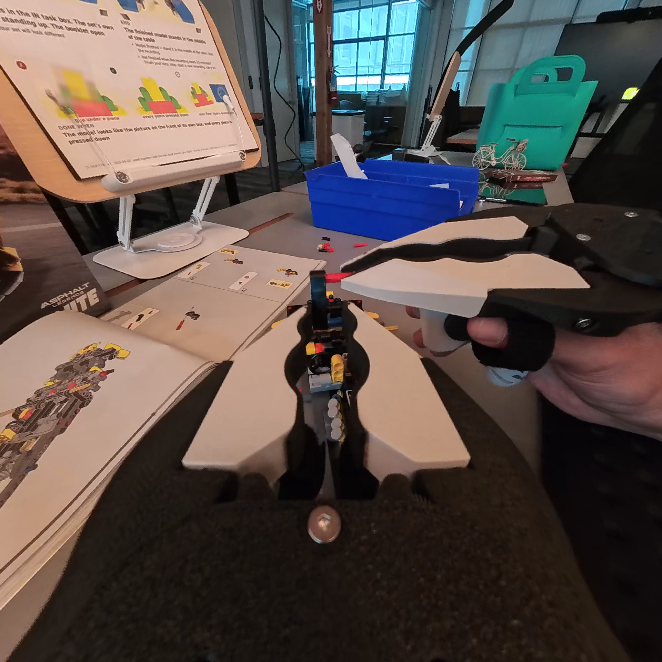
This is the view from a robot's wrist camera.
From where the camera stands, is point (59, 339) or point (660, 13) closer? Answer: point (59, 339)
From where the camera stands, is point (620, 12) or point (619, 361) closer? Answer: point (619, 361)
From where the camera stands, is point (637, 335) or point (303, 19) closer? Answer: point (637, 335)
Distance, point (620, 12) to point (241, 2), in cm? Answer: 540
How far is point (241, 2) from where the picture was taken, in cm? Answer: 374
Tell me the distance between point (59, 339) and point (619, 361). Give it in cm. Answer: 41
